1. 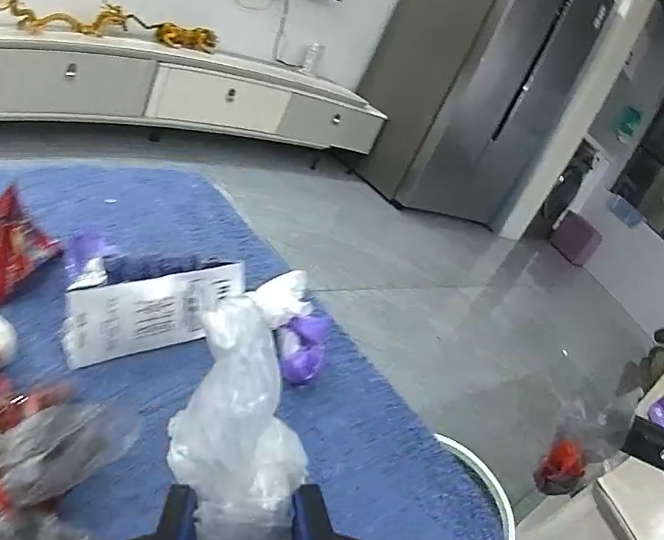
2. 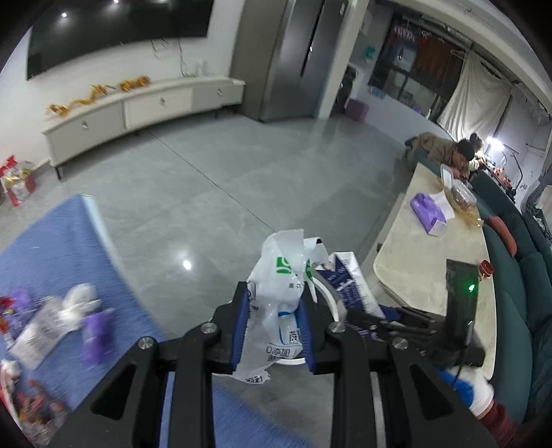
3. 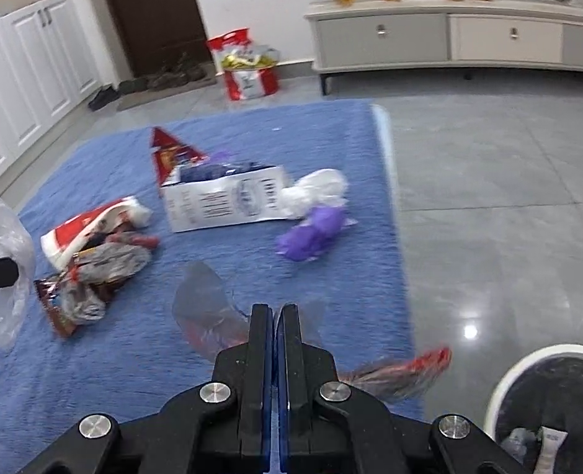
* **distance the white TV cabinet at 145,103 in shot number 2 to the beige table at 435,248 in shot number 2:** 187 cm
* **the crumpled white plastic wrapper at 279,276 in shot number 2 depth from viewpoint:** 12 cm
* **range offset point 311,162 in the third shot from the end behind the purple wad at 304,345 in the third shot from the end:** 206 cm
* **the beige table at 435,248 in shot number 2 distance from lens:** 52 cm
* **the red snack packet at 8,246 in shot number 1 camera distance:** 27 cm
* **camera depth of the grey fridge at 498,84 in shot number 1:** 216 cm
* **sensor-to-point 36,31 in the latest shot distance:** 182 cm
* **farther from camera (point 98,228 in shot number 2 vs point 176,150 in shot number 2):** point 176,150 in shot number 2
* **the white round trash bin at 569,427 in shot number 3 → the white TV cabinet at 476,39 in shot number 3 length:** 159 cm
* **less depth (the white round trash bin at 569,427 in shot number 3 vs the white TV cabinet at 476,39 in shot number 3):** the white round trash bin
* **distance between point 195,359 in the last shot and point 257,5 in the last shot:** 193 cm
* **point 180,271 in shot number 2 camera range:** 75 cm
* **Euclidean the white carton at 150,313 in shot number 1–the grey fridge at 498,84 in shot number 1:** 230 cm
